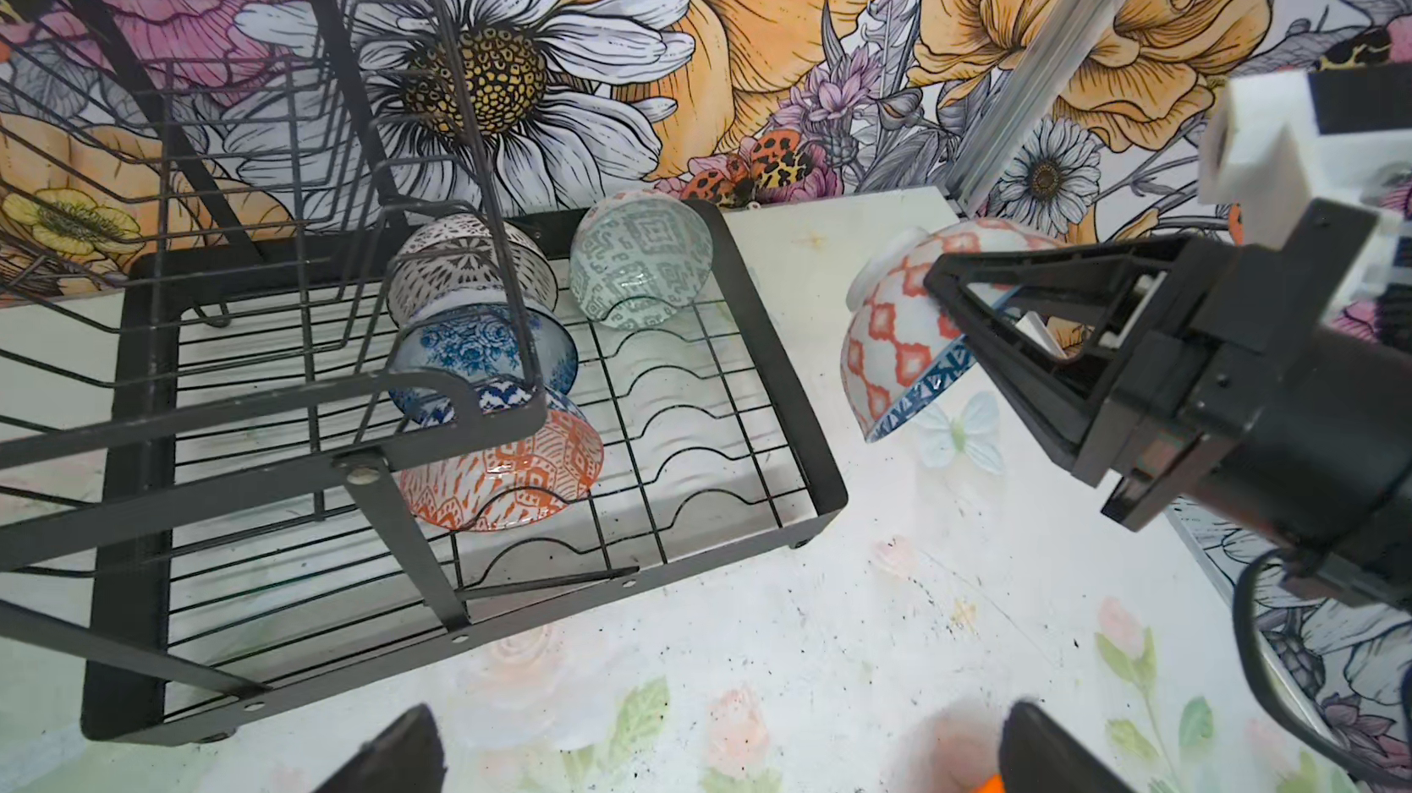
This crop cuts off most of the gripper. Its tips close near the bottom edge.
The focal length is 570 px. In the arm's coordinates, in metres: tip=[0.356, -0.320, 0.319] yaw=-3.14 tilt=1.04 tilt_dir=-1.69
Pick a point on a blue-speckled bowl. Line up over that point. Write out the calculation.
Blue-speckled bowl: pixel (480, 353)
Spot straight below the gripper: (612, 788)
Offset right in the picture ≈ -0.106 m
Offset up in the picture ≈ 0.213 m
Picture right, in the arm's axes = (cos(yaw), sin(yaw)) = (cos(-3.14), sin(-3.14)) = (-1.000, -0.002)
Picture up, in the arm's axes = (-sin(yaw), cos(yaw)) = (0.002, -1.000)
Move = offset right · picture right + offset up · picture up = -0.106 · (-1.000, -0.002) + 0.213 · (0.002, -1.000) = (0.106, -0.213) m
Target = tip + move = (0.356, -0.320) + (0.106, -0.213) = (0.462, -0.533) m
Distance to move = √(0.106² + (-0.213)²) = 0.238 m
Lined up before the move (within 0.02 m)? 0.238 ≥ 0.02, so no
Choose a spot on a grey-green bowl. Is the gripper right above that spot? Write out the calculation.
Grey-green bowl: pixel (640, 263)
Spot straight below the gripper: (612, 788)
Offset right in the picture ≈ -0.013 m (measured in the arm's xy plane; from this camera angle, the point appears right of the landing spot)
Offset up in the picture ≈ 0.367 m
Picture right, in the arm's axes = (cos(yaw), sin(yaw)) = (cos(-3.14), sin(-3.14)) = (-1.000, -0.002)
Picture up, in the arm's axes = (-sin(yaw), cos(yaw)) = (0.002, -1.000)
Move = offset right · picture right + offset up · picture up = -0.013 · (-1.000, -0.002) + 0.367 · (0.002, -1.000) = (0.014, -0.367) m
Target = tip + move = (0.356, -0.320) + (0.014, -0.367) = (0.370, -0.687) m
Distance to move = √(0.014² + (-0.367)²) = 0.367 m
Lined up (within 0.02 m)? 0.367 ≥ 0.02, so no
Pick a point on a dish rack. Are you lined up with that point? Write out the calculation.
Dish rack: pixel (815, 438)
Spot straight below the gripper: (612, 788)
Offset right in the picture ≈ 0.122 m
Offset up in the picture ≈ 0.202 m
Picture right, in the arm's axes = (cos(yaw), sin(yaw)) = (cos(-3.14), sin(-3.14)) = (-1.000, -0.002)
Picture up, in the arm's axes = (-sin(yaw), cos(yaw)) = (0.002, -1.000)
Move = offset right · picture right + offset up · picture up = 0.122 · (-1.000, -0.002) + 0.202 · (0.002, -1.000) = (-0.122, -0.202) m
Target = tip + move = (0.356, -0.320) + (-0.122, -0.202) = (0.234, -0.522) m
Distance to move = √((-0.122)² + (-0.202)²) = 0.236 m
Lined up (within 0.02 m)? 0.236 ≥ 0.02, so no
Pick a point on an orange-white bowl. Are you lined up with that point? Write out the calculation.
Orange-white bowl: pixel (504, 472)
Spot straight below the gripper: (612, 788)
Offset right in the picture ≈ -0.092 m
Offset up in the picture ≈ 0.175 m
Picture right, in the arm's axes = (cos(yaw), sin(yaw)) = (cos(-3.14), sin(-3.14)) = (-1.000, -0.002)
Picture up, in the arm's axes = (-sin(yaw), cos(yaw)) = (0.002, -1.000)
Move = offset right · picture right + offset up · picture up = -0.092 · (-1.000, -0.002) + 0.175 · (0.002, -1.000) = (0.092, -0.175) m
Target = tip + move = (0.356, -0.320) + (0.092, -0.175) = (0.448, -0.495) m
Distance to move = √(0.092² + (-0.175)²) = 0.198 m
Lined up (within 0.02 m)? 0.198 ≥ 0.02, so no
